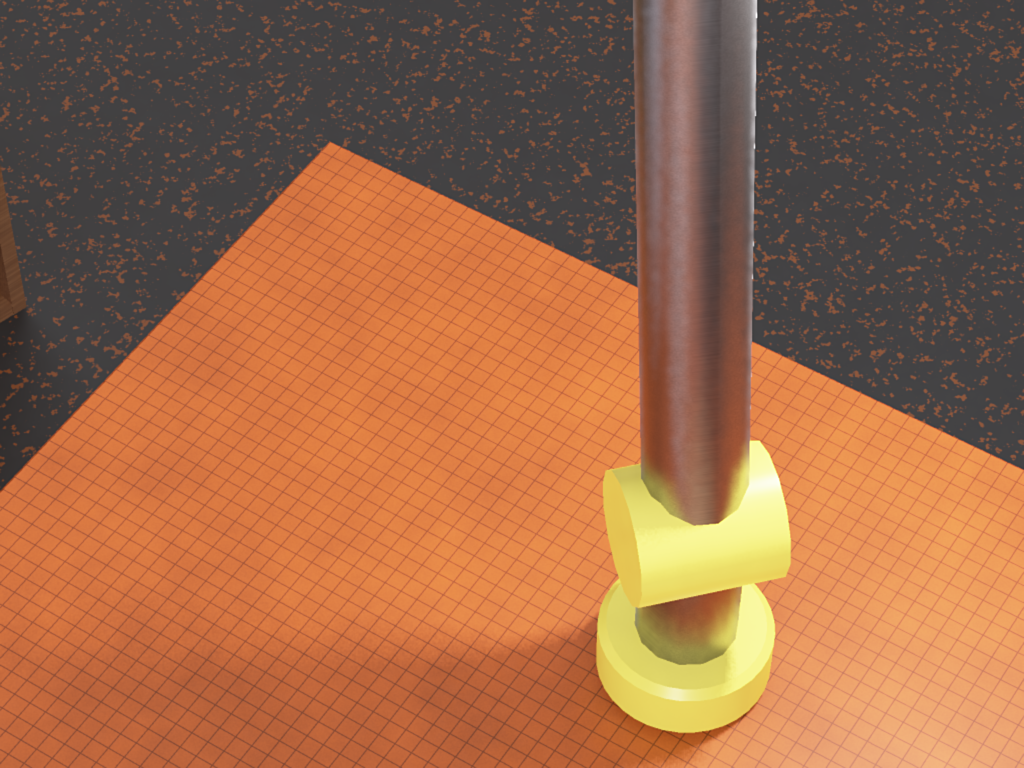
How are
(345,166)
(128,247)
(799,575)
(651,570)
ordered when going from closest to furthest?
(651,570), (799,575), (345,166), (128,247)

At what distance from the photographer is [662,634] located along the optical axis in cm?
138.3

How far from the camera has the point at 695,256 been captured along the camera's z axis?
122.0 centimetres

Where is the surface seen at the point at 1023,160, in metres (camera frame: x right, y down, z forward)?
(0.460, -0.201, 2.645)

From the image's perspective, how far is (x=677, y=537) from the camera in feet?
4.32

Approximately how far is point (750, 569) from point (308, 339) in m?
0.34

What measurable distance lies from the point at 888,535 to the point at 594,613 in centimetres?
15.8

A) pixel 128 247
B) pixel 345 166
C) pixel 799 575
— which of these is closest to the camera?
pixel 799 575

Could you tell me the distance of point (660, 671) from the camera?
139.4 centimetres

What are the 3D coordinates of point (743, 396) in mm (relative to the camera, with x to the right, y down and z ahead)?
(101, 5, 1284)

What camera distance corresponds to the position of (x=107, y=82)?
2.70 metres

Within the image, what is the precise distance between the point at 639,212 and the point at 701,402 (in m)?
0.10

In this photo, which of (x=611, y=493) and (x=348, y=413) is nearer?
(x=611, y=493)

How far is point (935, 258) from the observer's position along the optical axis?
2569 millimetres

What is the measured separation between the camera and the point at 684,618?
1367mm

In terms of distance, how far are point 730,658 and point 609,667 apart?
0.06 meters

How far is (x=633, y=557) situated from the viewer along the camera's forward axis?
1.33m

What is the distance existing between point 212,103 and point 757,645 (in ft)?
4.57

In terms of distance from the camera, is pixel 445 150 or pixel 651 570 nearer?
pixel 651 570

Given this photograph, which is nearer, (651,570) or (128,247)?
(651,570)

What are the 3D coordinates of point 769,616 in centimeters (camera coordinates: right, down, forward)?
(12.4, 11.2, 141.7)

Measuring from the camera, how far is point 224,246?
257.3cm

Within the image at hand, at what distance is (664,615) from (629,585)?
0.104 feet
